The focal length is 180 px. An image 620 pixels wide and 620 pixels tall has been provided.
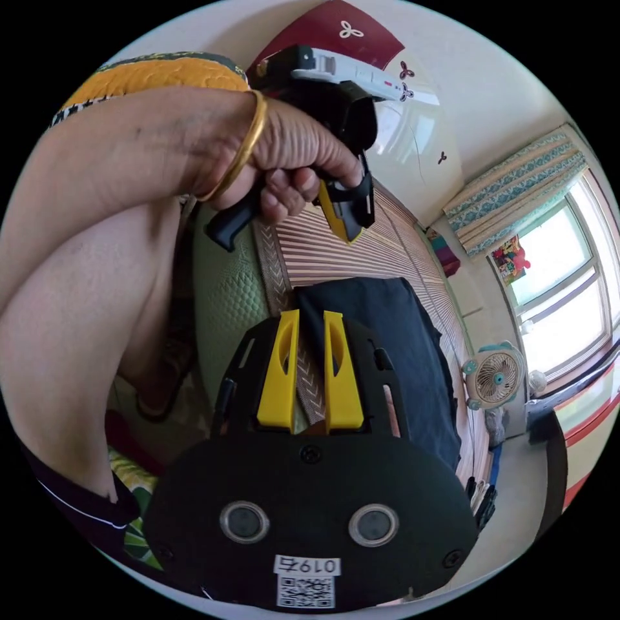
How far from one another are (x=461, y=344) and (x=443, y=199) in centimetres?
180.4

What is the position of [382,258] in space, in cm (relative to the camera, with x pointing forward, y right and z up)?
(73.0, 30.2, 23.5)

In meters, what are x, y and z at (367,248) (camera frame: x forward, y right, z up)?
(0.663, 0.215, 0.250)

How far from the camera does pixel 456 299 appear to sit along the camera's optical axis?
209.3cm

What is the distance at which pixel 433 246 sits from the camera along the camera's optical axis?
7.294 ft

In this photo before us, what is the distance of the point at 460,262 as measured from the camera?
6.489 feet

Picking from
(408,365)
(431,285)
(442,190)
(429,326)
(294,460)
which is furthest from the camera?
(442,190)

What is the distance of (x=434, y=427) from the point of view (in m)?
0.43

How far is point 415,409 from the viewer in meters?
0.40

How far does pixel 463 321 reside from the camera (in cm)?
196.9

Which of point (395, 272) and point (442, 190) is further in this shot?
point (442, 190)

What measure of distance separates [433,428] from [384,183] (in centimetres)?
165.6

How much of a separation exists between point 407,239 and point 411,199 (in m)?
0.69

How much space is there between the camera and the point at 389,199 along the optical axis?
4.662 feet

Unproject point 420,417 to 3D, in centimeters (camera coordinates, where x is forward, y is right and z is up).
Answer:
(40.7, 30.0, -28.8)

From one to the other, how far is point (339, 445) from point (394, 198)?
1.96 meters

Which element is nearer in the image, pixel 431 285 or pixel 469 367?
pixel 469 367

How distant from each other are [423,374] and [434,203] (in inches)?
90.98

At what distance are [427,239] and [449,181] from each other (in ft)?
2.97

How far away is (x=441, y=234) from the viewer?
2.11 meters

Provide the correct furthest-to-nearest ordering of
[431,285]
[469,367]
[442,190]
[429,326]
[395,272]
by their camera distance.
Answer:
[442,190] > [431,285] > [469,367] > [395,272] > [429,326]

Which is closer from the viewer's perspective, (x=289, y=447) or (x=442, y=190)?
(x=289, y=447)

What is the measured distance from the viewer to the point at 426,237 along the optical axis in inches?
88.58
